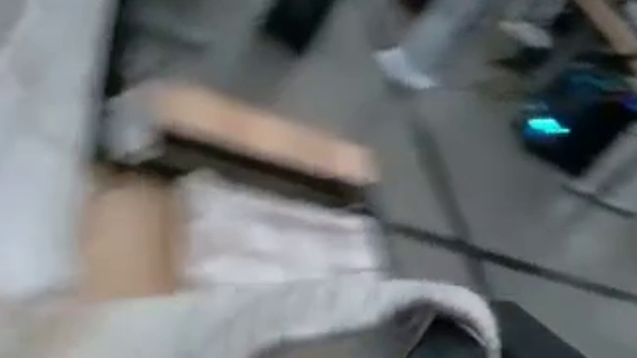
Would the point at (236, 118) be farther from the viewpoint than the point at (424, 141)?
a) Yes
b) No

b

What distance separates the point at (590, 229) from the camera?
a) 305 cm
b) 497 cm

a

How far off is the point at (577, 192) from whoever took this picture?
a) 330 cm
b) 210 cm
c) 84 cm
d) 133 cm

a

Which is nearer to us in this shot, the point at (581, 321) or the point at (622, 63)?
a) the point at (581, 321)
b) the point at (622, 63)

a

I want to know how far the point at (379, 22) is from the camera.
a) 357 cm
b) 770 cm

a

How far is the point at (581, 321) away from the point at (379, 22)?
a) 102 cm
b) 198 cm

b

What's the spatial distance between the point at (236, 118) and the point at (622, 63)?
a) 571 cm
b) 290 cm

b

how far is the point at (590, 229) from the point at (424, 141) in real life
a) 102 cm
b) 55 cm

a

